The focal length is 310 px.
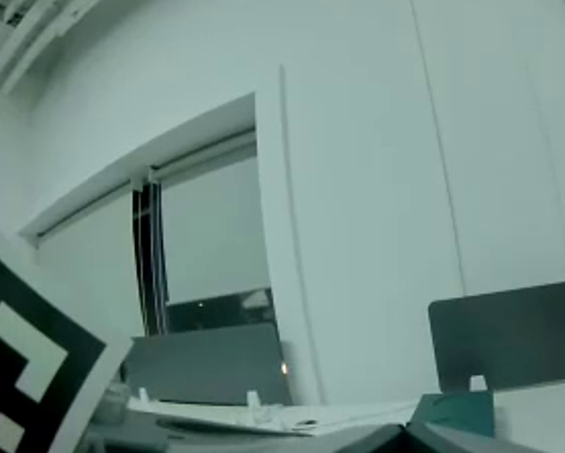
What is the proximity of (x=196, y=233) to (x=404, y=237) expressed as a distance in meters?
0.932

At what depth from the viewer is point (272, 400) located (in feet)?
2.798

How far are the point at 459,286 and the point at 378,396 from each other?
0.401 m

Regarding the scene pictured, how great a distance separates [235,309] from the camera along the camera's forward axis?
124.8 cm

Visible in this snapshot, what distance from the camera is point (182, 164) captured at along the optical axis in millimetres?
1487

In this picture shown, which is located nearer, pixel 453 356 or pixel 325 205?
pixel 453 356

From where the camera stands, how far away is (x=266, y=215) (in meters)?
1.014

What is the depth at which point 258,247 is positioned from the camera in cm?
123.4

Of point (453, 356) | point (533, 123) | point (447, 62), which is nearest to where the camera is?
point (453, 356)

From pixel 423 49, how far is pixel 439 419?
1.017 metres

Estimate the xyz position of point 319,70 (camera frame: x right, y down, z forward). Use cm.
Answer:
(9.4, -52.3, 102.2)

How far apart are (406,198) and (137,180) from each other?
1.368m

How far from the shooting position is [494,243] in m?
0.670

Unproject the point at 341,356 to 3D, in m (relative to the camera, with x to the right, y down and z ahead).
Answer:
(0.154, 0.375, 0.844)

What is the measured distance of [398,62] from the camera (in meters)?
0.886

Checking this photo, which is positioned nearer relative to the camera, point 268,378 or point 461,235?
point 461,235

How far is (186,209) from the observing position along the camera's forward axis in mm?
1470

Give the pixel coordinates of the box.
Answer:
(459, 411)
